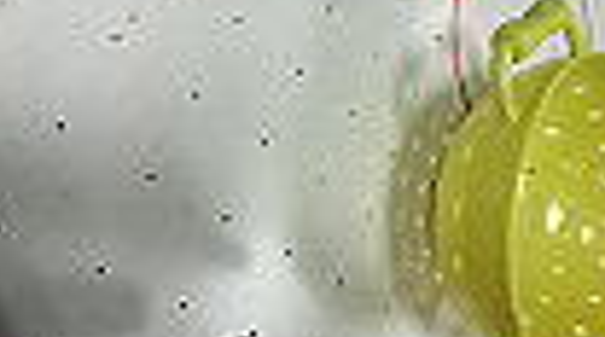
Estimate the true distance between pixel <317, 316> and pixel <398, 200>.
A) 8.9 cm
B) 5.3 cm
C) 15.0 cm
B
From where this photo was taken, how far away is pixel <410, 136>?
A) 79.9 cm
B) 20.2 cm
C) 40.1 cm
B
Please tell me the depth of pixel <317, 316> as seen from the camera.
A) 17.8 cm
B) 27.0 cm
A
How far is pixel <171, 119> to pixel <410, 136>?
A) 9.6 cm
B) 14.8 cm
A
